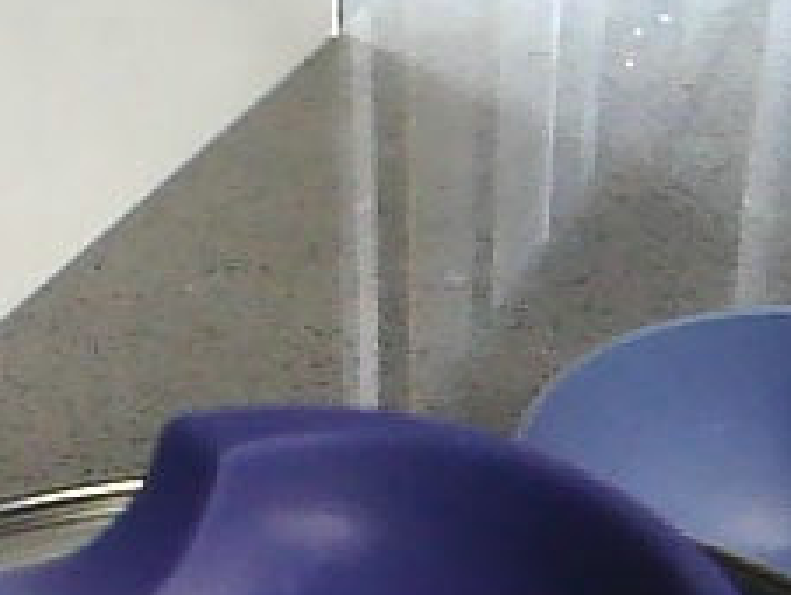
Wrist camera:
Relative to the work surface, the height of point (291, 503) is 21.2 centimeters.
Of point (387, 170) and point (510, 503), point (510, 503) is higher.
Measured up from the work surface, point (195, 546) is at 21.2 centimeters.
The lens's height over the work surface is 29.3 centimeters.
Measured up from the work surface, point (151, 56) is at 4.7 centimeters.
